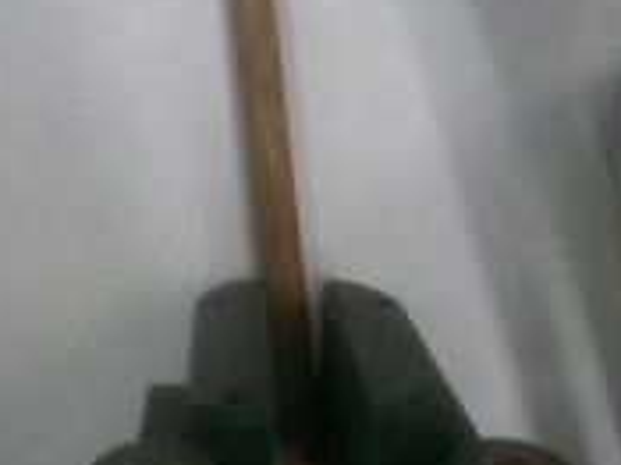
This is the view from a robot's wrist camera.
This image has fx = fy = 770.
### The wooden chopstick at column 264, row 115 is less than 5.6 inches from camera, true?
Yes

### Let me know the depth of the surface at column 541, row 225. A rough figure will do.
Approximately 5 inches

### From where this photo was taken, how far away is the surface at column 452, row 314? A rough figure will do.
Approximately 5 inches

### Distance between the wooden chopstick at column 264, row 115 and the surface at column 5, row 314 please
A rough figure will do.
Approximately 2 inches

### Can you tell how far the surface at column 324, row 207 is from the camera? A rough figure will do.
Approximately 4 inches

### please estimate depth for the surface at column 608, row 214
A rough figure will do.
Approximately 5 inches

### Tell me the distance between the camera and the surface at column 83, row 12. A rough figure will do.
Approximately 4 inches

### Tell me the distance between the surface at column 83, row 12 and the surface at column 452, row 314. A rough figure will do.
Approximately 3 inches

